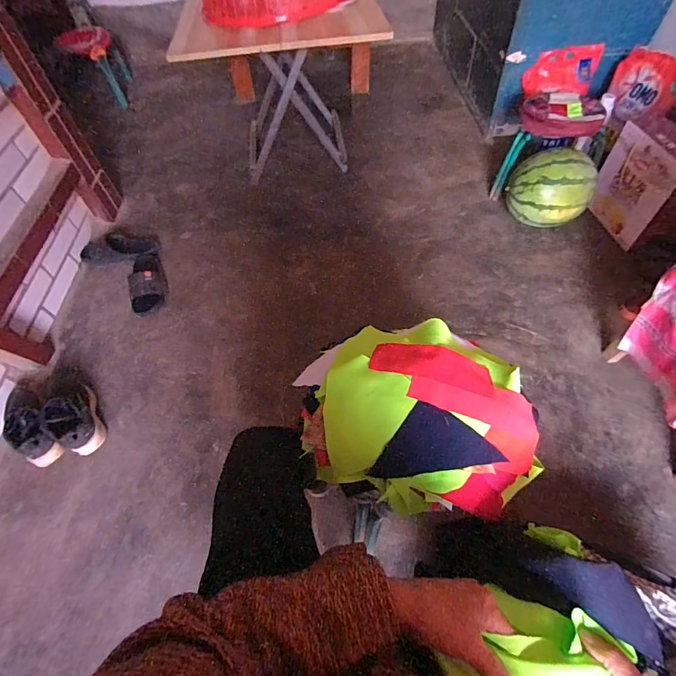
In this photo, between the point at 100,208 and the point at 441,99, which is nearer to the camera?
the point at 100,208

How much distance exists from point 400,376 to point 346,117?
1.833m

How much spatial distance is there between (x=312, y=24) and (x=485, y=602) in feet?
4.664

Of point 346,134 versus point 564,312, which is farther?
point 346,134

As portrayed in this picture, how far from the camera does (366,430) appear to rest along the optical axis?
524mm

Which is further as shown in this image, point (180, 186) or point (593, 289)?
point (180, 186)

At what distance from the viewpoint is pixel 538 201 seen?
125.6cm

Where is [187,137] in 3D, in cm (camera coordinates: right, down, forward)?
(-70.6, -94.3, 180.1)

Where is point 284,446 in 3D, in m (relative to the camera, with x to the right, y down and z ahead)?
(-0.087, 0.175, 0.618)

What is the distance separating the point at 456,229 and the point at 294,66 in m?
0.797

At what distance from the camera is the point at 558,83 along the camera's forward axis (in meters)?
1.473

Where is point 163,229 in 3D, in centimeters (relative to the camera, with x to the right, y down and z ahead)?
(-65.3, -40.4, 143.1)

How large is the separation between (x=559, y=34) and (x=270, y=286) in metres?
1.382

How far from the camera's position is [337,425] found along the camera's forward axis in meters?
0.536

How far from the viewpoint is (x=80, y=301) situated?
1.255 metres

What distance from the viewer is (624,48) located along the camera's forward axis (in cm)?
139.2

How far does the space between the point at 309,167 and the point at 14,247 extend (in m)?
1.008

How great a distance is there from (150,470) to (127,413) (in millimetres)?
190

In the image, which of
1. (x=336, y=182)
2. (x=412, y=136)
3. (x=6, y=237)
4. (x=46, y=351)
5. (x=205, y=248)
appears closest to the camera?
(x=6, y=237)

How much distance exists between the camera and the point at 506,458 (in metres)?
0.503

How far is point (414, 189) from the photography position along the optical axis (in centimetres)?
153.8

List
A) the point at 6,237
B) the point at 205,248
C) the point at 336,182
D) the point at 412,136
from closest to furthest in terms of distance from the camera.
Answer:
the point at 6,237 → the point at 205,248 → the point at 336,182 → the point at 412,136

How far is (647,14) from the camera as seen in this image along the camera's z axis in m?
1.321
